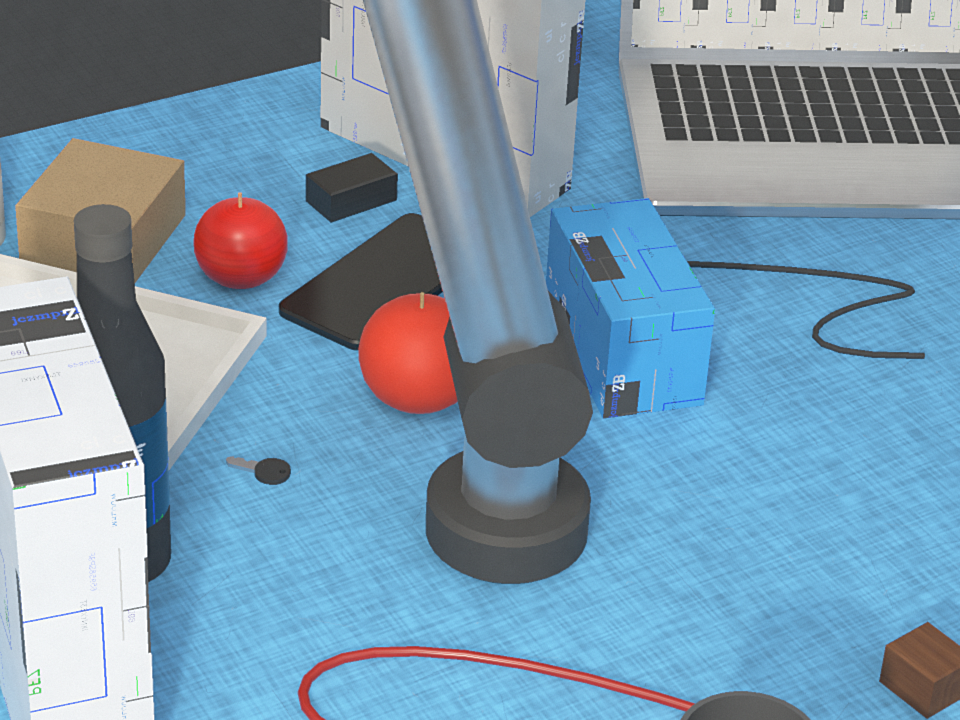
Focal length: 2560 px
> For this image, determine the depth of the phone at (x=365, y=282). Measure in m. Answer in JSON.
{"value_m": 1.70}
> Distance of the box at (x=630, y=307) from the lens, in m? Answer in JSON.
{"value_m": 1.58}
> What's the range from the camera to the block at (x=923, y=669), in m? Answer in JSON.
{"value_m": 1.39}
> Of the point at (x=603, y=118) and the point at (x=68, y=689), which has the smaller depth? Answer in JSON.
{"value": "point at (x=68, y=689)"}
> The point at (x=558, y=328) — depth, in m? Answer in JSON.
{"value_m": 1.43}
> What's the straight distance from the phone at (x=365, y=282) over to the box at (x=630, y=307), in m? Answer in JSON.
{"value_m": 0.21}
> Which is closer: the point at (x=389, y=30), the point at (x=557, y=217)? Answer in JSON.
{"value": "point at (x=389, y=30)"}
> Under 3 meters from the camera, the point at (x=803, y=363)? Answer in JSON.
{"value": true}
